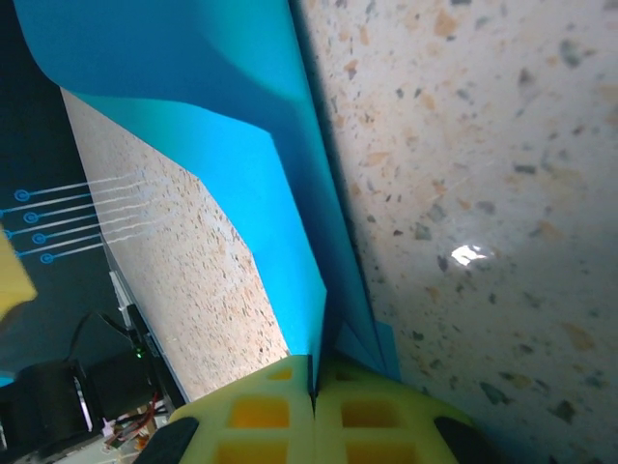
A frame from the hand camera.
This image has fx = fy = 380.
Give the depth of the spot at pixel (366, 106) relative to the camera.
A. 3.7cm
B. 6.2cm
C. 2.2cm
B.
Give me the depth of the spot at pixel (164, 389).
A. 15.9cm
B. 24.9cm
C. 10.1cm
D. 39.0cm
D.
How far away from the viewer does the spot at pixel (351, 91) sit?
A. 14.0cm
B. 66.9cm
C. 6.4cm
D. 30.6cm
C.
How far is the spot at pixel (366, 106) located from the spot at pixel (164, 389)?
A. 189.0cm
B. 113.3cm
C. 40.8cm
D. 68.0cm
C.
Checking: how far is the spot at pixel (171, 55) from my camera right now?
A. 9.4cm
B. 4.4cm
A.
